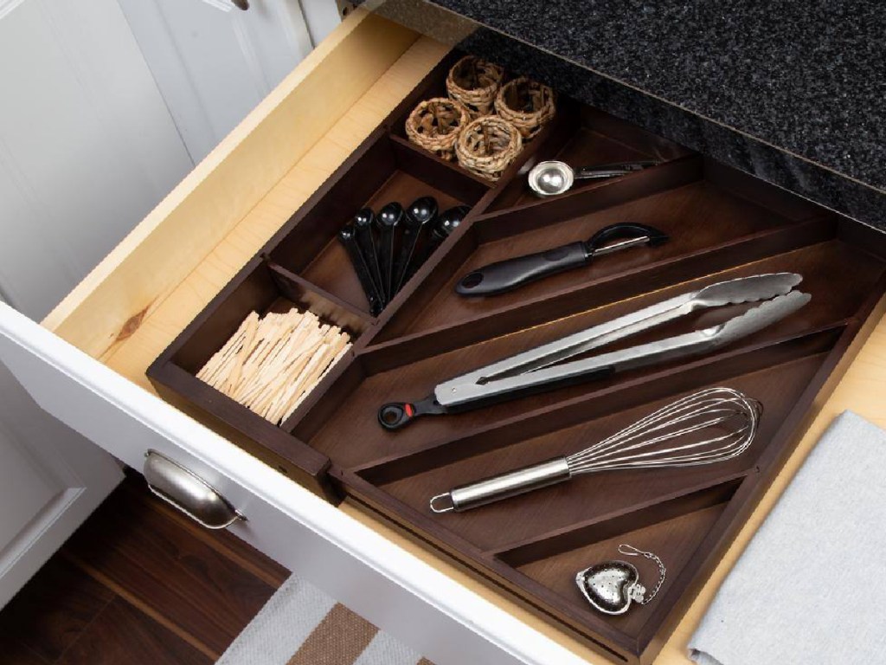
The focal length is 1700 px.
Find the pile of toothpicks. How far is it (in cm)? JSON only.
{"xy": [274, 362], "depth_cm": 128.1}
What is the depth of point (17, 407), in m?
1.581
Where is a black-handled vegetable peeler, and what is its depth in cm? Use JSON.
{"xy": [556, 260], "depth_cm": 129.0}
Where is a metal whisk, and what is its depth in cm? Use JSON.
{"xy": [632, 448], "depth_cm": 121.9}
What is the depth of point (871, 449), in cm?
117.2
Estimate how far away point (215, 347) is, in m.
1.294
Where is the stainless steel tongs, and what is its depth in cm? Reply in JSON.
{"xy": [605, 364], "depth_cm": 122.0}
